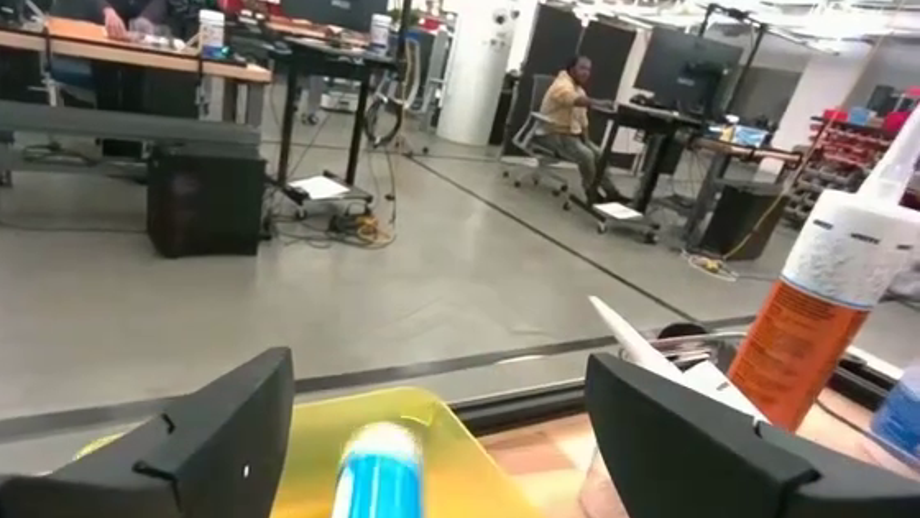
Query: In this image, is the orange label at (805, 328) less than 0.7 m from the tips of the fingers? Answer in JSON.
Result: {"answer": true}
